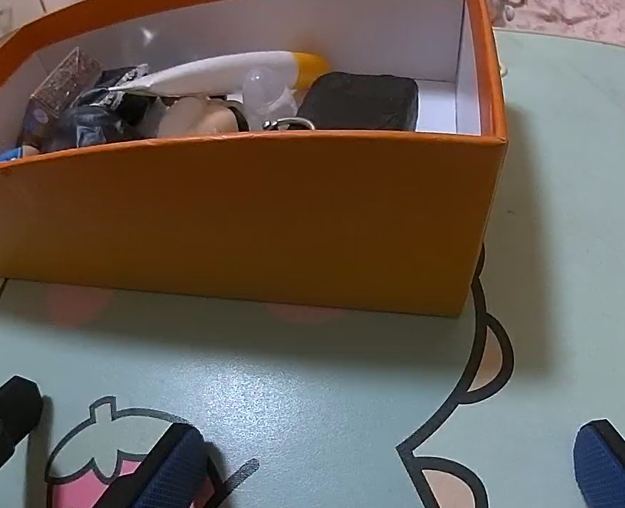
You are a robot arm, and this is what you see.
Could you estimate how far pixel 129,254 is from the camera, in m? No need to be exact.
About 0.13 m
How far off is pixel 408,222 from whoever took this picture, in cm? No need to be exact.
About 9 cm
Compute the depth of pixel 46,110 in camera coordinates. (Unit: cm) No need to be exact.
About 17 cm
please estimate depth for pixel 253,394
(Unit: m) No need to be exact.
About 0.12 m
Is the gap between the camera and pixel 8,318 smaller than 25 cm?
Yes
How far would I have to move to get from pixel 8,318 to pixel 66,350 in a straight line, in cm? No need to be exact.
About 4 cm
